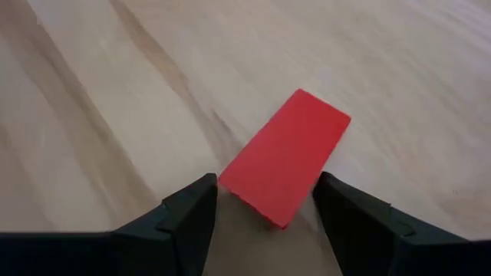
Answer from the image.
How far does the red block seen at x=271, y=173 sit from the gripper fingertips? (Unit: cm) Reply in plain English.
The fingertips are 1.8cm from the red block seen at x=271, y=173.

